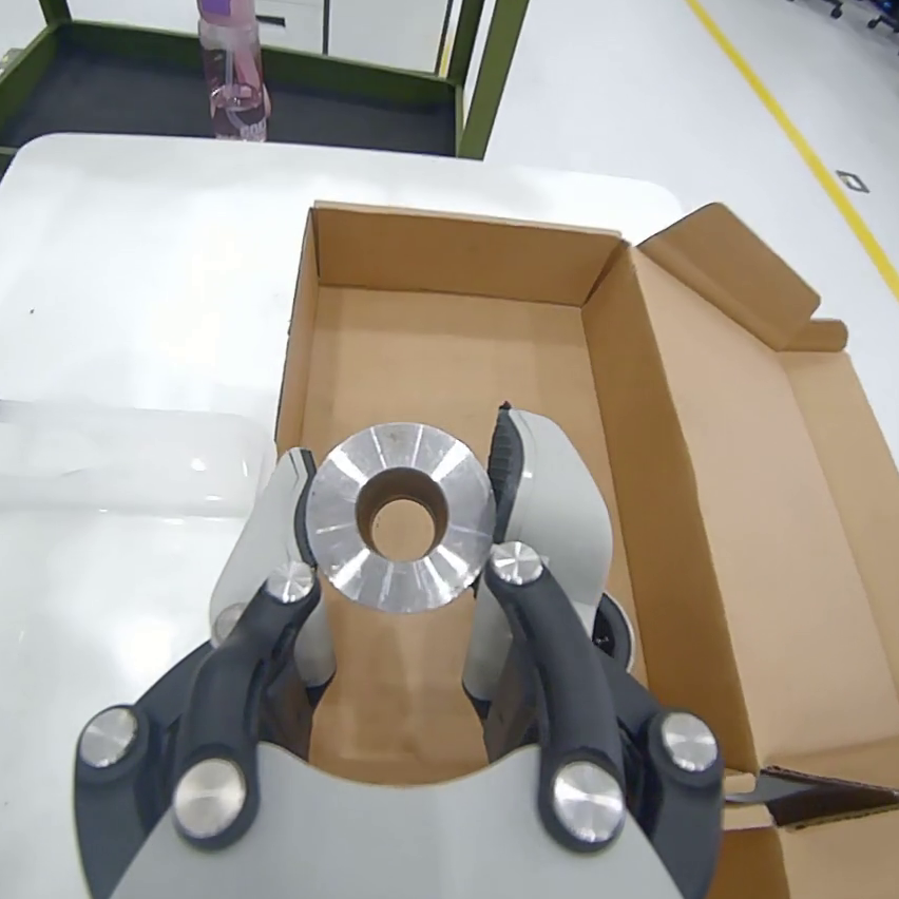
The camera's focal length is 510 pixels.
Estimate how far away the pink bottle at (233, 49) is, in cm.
65.5
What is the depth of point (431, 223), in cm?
32.9
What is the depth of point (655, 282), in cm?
33.6
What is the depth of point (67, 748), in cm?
23.6
